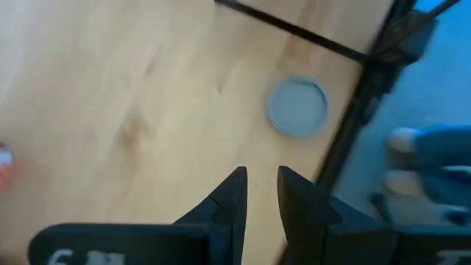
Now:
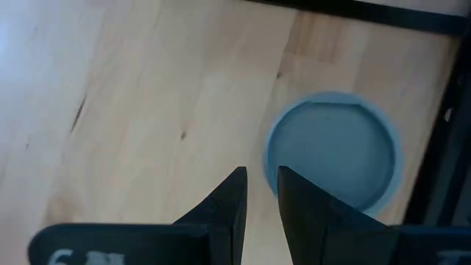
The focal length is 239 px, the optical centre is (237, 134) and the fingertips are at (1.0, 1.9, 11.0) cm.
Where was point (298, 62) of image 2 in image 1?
[288, 61]
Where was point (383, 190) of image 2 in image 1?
[318, 122]
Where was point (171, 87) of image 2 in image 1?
[214, 62]
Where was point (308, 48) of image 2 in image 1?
[294, 55]
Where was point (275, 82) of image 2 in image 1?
[275, 70]
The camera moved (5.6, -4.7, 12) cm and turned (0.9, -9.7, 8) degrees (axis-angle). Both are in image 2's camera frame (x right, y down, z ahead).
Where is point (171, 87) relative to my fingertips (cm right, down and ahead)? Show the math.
Same point in image 1: (214, 62)
Lens distortion: small
Corrected for the turn = (214, 62) rotated by (-0.9, 9.7, -8) degrees = (245, 67)
Shift in x = 245 - 171 = 74 px
Pixels from centre = 245 - 237 = 8 px
Depth = (focal length * move right - pixels from centre * move ahead) / shift = (239 * 5.6 - 8 * 12) / 74 = (1338.4 - 96) / 74 = 1242.4 / 74 = 16.8 cm
Right of the camera = (x - centre x) * depth / focal length = (171 - 237) * 16.8 / 239 = -4.6 cm
Down from the camera = (y - centre y) * depth / focal length = (87 - 134) * 16.8 / 239 = -3.3 cm
Offset = (right, down, depth) - fingertips = (-4.6, -3.3, 16.8) - (1.0, 1.9, 11.0) = (-5.6, -5.2, 5.8) cm
Would the fingertips close on that exact spot? no
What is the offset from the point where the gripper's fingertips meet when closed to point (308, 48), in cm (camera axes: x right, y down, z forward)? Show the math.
Same point in image 1: (294, 55)
Lens distortion: small
Corrected for the turn = (294, 55) rotated by (-0.9, 9.7, -8) degrees = (326, 45)
Shift in x = 326 - 308 = 18 px
Pixels from centre = 326 - 237 = 89 px
Depth = (focal length * move right - pixels from centre * move ahead) / shift = (239 * 5.6 - 89 * 12) / 18 = (1338.4 - 1068) / 18 = 270.4 / 18 = 15.0 cm
Right of the camera = (x - centre x) * depth / focal length = (308 - 237) * 15.0 / 239 = 4.5 cm
Down from the camera = (y - centre y) * depth / focal length = (48 - 134) * 15.0 / 239 = -5.4 cm
Offset = (right, down, depth) - fingertips = (4.5, -5.4, 15.0) - (1.0, 1.9, 11.0) = (3.5, -7.3, 4.0) cm
Would the fingertips close on that exact spot? no
